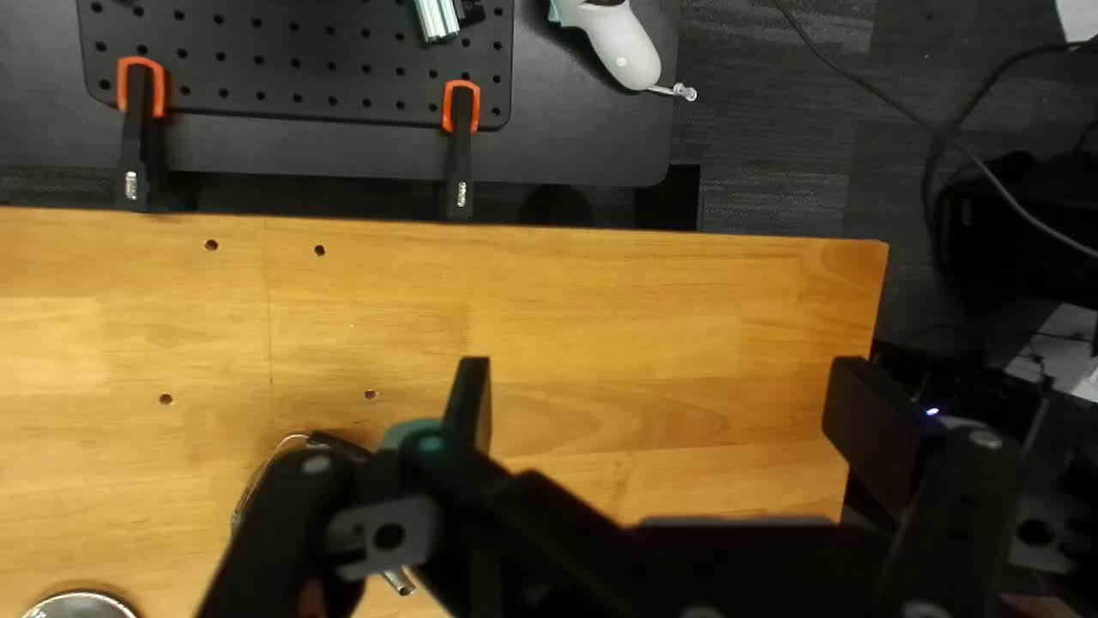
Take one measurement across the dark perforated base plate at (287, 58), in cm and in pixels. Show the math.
Physical span: about 30.2 cm
Edge pixels: (84, 64), (511, 64)
Apparent span = 511 - 84 = 427 px
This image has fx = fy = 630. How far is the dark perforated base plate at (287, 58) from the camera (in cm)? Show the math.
Distance = focal length * physical span / apparent span = 630 * 30.2 / 427 = 44.6 cm
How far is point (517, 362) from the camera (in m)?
0.57
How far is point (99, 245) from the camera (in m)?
0.47
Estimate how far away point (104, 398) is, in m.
0.50
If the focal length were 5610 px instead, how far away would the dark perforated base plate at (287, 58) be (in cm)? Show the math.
Distance = focal length * physical span / apparent span = 5610 * 30.2 / 427 = 396.8 cm
